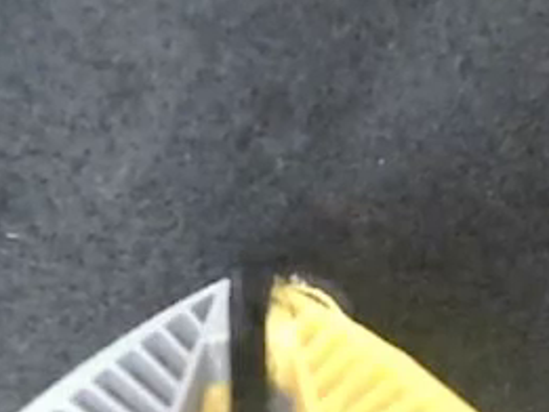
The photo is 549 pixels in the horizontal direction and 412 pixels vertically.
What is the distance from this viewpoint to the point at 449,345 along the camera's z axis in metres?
0.132

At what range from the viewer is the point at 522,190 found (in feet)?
0.406

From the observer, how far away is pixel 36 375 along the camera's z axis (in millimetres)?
133

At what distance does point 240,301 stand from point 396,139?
3.0cm

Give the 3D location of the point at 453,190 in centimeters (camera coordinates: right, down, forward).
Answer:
(2.3, -0.2, 12.4)

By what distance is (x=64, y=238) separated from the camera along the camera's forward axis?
0.126 meters

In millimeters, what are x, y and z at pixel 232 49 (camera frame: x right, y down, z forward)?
(-5, -19, 117)

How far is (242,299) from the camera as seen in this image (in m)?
0.129

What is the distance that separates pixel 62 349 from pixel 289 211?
0.037m

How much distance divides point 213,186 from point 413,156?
0.026 metres

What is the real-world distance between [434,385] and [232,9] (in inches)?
1.98

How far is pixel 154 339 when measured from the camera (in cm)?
11.3

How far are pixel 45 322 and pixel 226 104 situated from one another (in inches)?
1.55

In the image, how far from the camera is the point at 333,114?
12.0 cm

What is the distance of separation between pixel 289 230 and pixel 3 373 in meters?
0.045

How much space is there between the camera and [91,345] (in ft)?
0.431

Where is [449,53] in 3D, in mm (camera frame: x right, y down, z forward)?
(22, -19, 118)

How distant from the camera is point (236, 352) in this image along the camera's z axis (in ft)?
0.428
